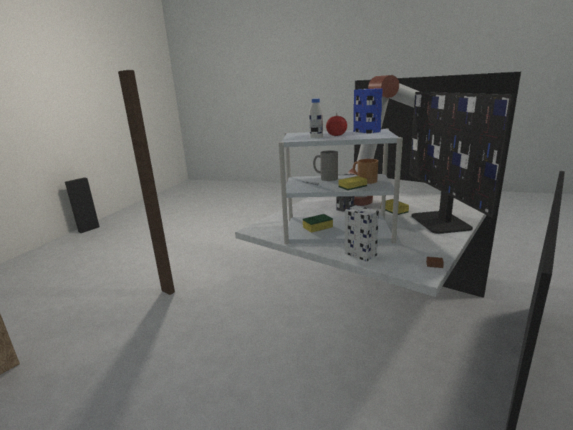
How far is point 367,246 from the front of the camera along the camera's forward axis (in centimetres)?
118.3

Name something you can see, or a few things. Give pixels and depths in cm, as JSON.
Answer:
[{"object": "box", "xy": [361, 232], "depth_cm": 118.1}, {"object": "block", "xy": [435, 262], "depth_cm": 113.3}, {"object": "mug", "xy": [327, 165], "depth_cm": 140.5}]

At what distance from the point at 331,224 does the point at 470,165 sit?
0.55 m

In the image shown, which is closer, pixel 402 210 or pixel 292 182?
pixel 292 182

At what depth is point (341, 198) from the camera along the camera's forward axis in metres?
1.66

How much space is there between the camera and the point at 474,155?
1.22m

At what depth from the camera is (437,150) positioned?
1454 mm

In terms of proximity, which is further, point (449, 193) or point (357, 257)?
point (449, 193)

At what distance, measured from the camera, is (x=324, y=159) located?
140.4 centimetres

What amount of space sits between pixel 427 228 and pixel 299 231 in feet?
1.69

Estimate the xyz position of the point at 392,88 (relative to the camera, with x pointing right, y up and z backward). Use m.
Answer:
(0.477, 0.570, -1.602)

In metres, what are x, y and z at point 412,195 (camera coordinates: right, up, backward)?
(0.656, 0.103, -1.853)

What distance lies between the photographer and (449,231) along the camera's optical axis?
1.38 m

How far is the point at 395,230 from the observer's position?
1306mm

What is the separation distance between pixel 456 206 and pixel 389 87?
2.074 feet

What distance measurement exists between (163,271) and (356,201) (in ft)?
4.18

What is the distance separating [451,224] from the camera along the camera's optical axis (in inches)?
56.53

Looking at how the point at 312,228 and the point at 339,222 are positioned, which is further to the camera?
the point at 339,222
